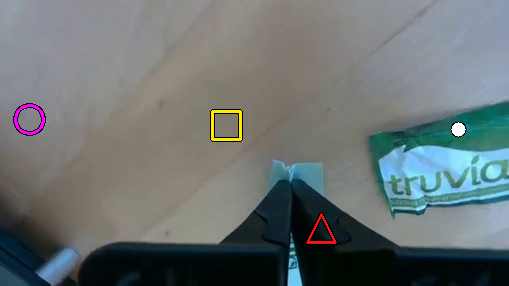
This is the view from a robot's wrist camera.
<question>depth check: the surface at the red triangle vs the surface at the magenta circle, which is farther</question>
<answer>surface at the magenta circle</answer>
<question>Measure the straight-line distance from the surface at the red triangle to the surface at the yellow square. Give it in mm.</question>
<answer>49</answer>
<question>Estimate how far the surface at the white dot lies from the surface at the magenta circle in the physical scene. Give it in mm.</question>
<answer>158</answer>
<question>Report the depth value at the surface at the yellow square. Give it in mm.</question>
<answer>94</answer>
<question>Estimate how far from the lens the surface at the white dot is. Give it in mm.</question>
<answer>86</answer>
